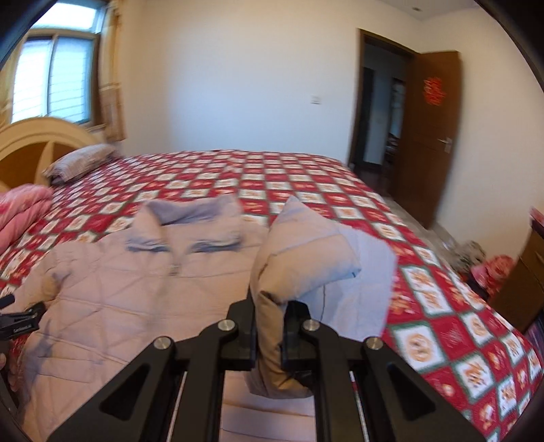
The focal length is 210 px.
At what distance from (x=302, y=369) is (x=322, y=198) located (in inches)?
25.48

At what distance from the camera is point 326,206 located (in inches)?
24.21

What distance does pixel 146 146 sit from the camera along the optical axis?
1.90m

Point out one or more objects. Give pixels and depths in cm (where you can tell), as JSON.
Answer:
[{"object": "jacket", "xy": [136, 289], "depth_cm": 27.6}, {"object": "wooden dresser", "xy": [524, 279]}, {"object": "open brown door", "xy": [428, 136], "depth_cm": 153.8}]

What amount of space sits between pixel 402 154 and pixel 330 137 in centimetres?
103.5

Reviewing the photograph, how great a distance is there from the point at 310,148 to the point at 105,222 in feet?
6.70

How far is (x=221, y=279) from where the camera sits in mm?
306

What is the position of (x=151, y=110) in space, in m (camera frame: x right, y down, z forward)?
(-1.215, -1.293, 1.692)

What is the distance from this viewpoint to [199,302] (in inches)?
10.40

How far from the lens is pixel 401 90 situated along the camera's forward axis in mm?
2732

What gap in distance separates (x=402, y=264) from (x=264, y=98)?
78.50 inches

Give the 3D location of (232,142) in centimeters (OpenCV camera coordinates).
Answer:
(-34.3, -92.6, 200.2)

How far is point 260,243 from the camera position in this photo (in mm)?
401

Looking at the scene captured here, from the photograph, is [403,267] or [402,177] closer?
[403,267]

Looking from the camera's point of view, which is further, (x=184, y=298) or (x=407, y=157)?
(x=407, y=157)

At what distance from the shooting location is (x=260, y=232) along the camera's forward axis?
42.8 centimetres

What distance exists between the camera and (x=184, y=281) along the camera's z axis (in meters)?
0.31

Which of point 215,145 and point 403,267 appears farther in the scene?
point 215,145
